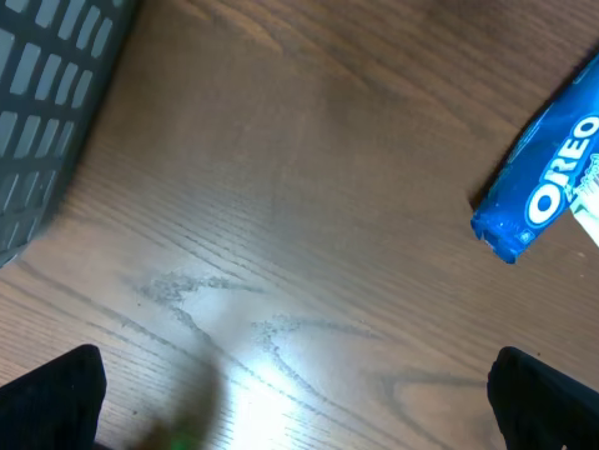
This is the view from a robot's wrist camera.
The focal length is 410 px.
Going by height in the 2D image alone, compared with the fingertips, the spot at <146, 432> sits lower.
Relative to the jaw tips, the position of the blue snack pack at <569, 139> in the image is higher.
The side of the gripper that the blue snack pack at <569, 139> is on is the right.
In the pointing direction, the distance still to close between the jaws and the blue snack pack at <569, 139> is 21.8 cm.
